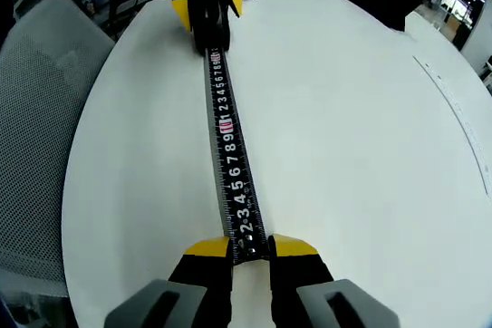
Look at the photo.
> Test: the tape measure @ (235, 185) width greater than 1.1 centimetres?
Yes
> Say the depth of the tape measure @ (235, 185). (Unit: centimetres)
14 centimetres
